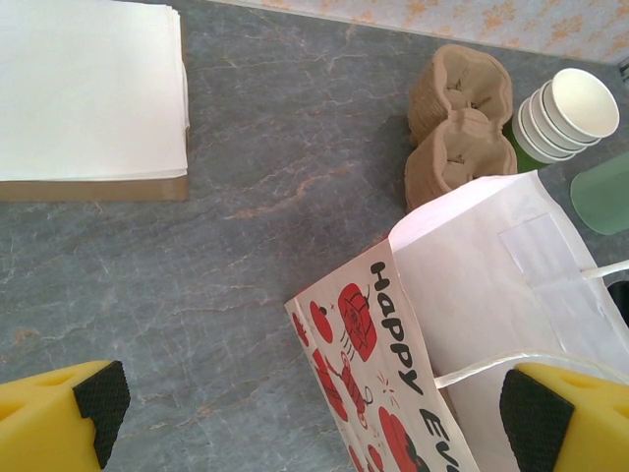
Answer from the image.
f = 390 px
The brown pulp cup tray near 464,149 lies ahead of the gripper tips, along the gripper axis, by thirty-eight centimetres.
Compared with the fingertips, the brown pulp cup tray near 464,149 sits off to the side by seventeen centimetres right.
